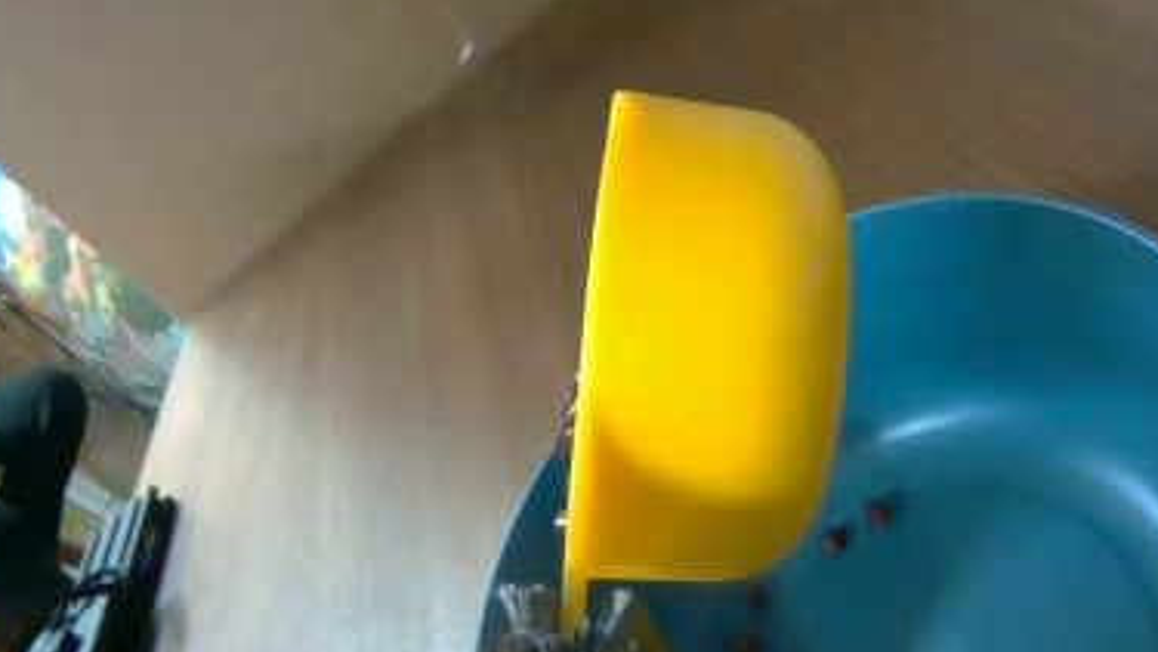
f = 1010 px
[INFO] grip width for the yellow scoop: 28mm
[INFO] the yellow scoop camera distance: 101mm
[INFO] length of the yellow scoop: 53mm
